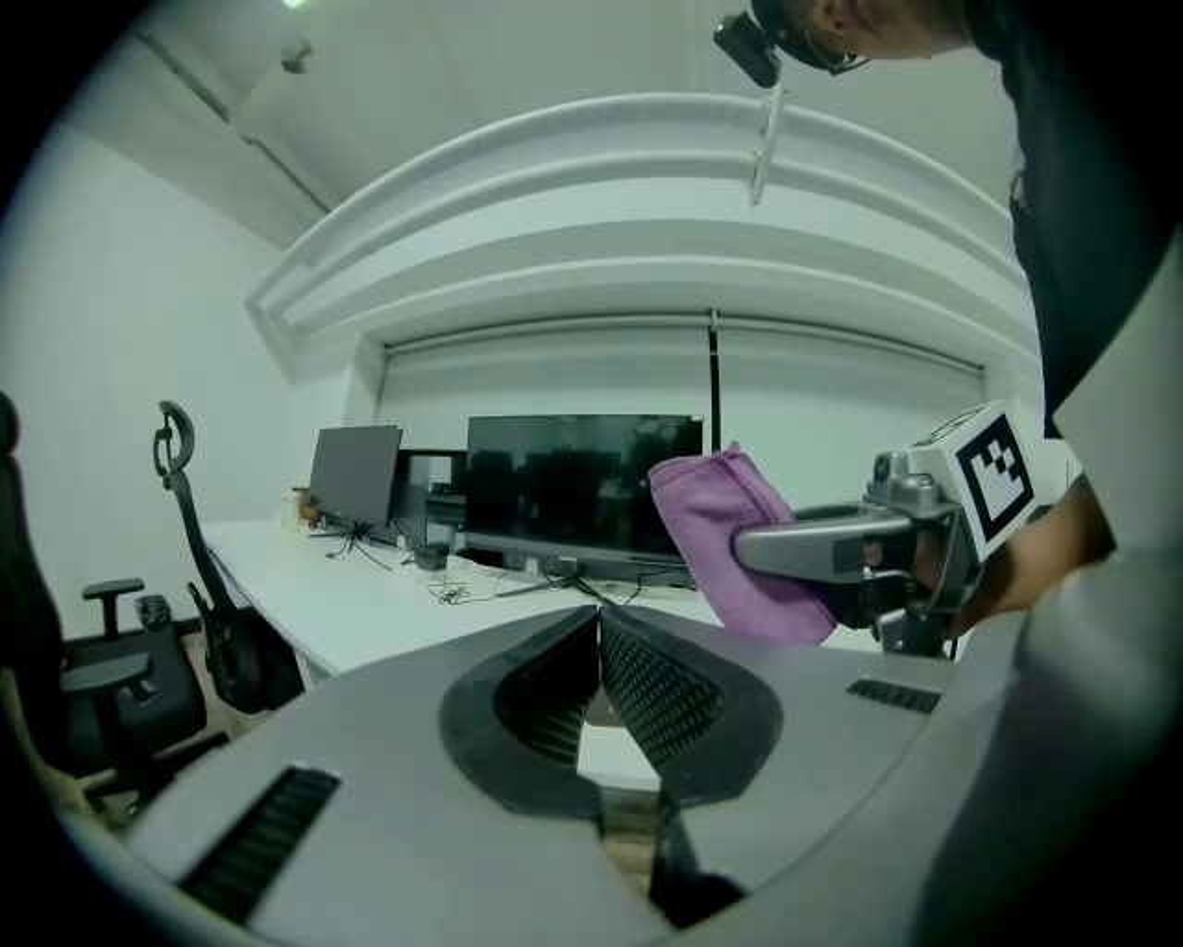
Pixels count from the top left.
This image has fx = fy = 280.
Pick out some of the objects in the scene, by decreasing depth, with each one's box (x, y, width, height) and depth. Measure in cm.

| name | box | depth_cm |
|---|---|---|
| black computer monitor | [311, 425, 90, 102] | 88.2 |
| black computer monitor | [466, 414, 236, 148] | 66.0 |

